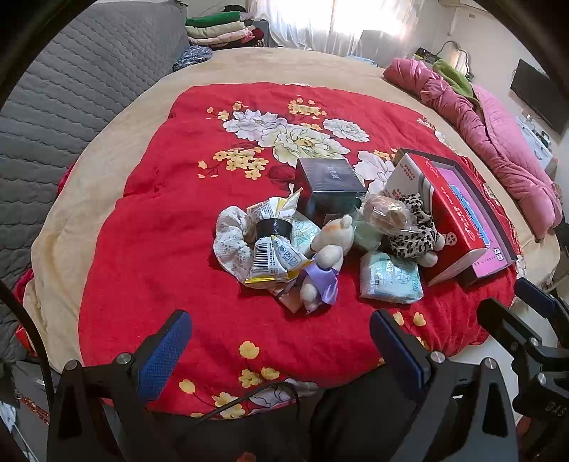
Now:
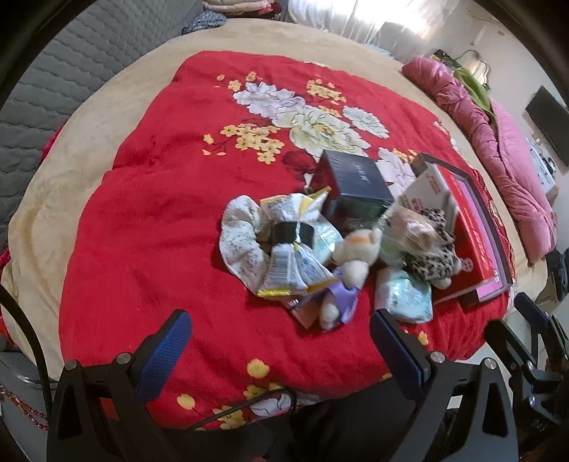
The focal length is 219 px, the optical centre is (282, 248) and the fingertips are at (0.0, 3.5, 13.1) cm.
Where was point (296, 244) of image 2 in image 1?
[273, 236]
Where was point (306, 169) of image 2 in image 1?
[289, 180]
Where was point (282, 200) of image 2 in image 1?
[262, 203]
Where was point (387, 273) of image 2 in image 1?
[367, 258]
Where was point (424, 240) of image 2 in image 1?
[394, 218]
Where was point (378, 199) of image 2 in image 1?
[350, 192]
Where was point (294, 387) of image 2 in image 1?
[289, 373]
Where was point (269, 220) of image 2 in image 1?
[253, 222]
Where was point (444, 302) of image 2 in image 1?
[440, 284]
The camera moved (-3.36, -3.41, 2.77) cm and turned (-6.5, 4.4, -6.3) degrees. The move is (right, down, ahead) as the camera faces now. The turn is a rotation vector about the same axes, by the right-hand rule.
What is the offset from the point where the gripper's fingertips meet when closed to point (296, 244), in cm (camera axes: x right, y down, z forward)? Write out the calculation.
Match in image 1: (273, 236)
Lens distortion: small
With the camera's turn undone = (273, 236) rotated by (6.5, -4.4, 6.3) degrees = (259, 209)
Disparity in x = 259 − 296 = -37 px
Pixels from centre = 259 − 282 = -23 px
Depth = (focal length × move right − pixels from centre × move ahead) ÷ disparity = (219 × (-3.36) − (-23) × 2.77) ÷ (-37) = (-735.84 − (-63.71)) ÷ (-37) = -672.13 ÷ (-37) = 18.2 cm
Right of the camera = (x − centre x) × depth ÷ focal length = (296 − 282) × 18.2 ÷ 219 = 1.2 cm
Down from the camera = (y − centre y) × depth ÷ focal length = (244 − 248) × 18.2 ÷ 219 = -0.3 cm
Offset = (right, down, depth) − fingertips = (1.2, -0.3, 18.2) − (0.0, 3.5, 13.1) = (1.2, -3.8, 5.1) cm
Between the fingers? no
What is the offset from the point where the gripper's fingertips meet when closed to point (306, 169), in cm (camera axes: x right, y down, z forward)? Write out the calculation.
Match in image 1: (289, 180)
Lens distortion: small
With the camera's turn undone = (289, 180) rotated by (6.5, -4.4, 6.3) degrees = (281, 152)
Disparity in x = 281 − 306 = -25 px
Pixels from centre = 281 − 282 = -1 px
Depth = (focal length × move right − pixels from centre × move ahead) ÷ disparity = (219 × (-3.36) − (-1) × 2.77) ÷ (-25) = (-735.84 − (-2.77)) ÷ (-25) = -733.07 ÷ (-25) = 29.3 cm
Right of the camera ≈ 3.3 cm
Down from the camera ≈ -11.1 cm
Offset = (right, down, depth) − fingertips = (3.3, -11.1, 29.3) − (0.0, 3.5, 13.1) = (3.3, -14.6, 16.2) cm
Between the fingers? no
